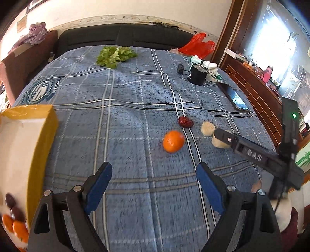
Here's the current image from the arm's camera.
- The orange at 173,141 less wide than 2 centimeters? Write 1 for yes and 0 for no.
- 0
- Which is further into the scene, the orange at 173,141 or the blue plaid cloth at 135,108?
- The blue plaid cloth
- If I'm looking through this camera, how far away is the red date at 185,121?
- 21.9 centimeters
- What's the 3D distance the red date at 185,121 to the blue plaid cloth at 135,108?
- 9.9 centimeters
